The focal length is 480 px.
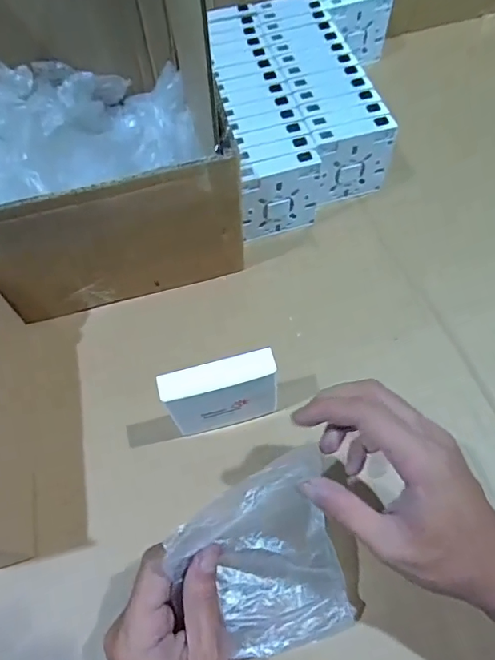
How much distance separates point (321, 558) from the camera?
12.50 inches

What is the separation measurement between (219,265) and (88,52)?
0.321 m

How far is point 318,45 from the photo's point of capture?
0.538 metres

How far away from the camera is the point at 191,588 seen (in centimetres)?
28.8

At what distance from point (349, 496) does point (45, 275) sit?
12.96 inches

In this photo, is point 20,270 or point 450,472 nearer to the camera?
point 450,472

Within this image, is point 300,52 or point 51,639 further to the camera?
point 300,52

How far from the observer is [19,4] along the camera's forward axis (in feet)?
1.711

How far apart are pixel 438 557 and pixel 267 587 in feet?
0.379

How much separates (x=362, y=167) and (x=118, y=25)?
0.332 meters

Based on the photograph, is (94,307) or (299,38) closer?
(94,307)

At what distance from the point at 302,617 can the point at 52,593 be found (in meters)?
0.189

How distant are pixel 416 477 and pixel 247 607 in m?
0.138

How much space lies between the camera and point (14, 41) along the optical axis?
54.0 centimetres

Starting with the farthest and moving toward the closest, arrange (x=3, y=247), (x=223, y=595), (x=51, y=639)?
(x=3, y=247) > (x=51, y=639) > (x=223, y=595)

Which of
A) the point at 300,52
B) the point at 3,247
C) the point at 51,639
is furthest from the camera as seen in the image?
the point at 300,52

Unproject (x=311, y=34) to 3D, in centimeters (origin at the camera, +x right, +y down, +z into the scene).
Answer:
(7.3, -33.6, 54.7)

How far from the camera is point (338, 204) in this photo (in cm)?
53.8

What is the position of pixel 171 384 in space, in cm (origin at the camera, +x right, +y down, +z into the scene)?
(-5.5, 3.9, 34.6)

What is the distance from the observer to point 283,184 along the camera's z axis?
0.464 m

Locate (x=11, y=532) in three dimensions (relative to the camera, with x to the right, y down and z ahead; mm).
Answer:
(-183, 157, 372)

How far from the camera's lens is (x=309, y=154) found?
454mm

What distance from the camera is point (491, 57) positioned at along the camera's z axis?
603mm
